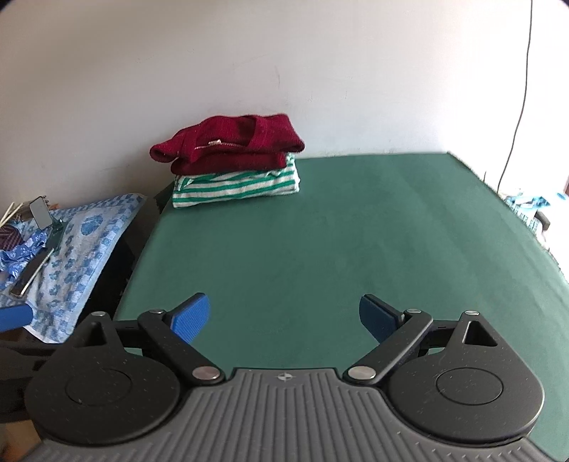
> What's the camera depth reading for pixel (106, 106)?
1. 43.4 inches 2. 89.8 inches 3. 20.9 inches 4. 185.9 inches
3.
> For pixel (440, 154) and pixel (147, 43), which is farther from the camera?
1. pixel (147, 43) 2. pixel (440, 154)
2.
> Please determine how far apart pixel (86, 104) and pixel (440, 154) are.
1. 19.3 inches 2. 41.2 inches
2.
